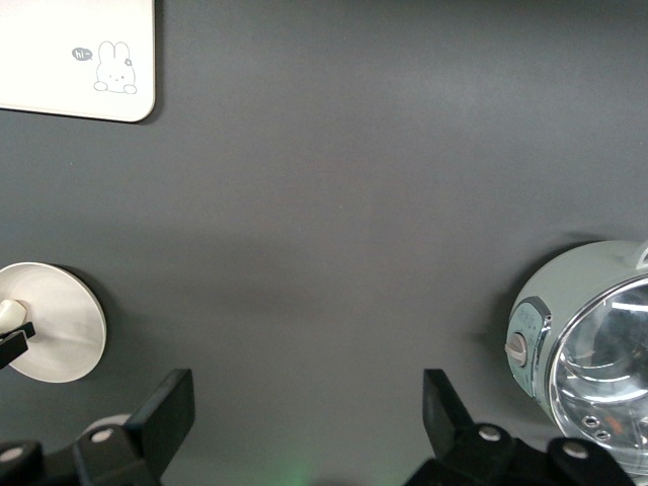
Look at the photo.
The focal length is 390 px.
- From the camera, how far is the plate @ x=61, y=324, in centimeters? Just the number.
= 61.4
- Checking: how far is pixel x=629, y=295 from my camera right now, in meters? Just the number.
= 0.474
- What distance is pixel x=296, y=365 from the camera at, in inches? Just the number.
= 23.5
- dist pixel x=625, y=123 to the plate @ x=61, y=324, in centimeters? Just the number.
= 84.4
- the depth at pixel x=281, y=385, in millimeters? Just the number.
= 609
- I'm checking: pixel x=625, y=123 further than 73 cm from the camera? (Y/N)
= N
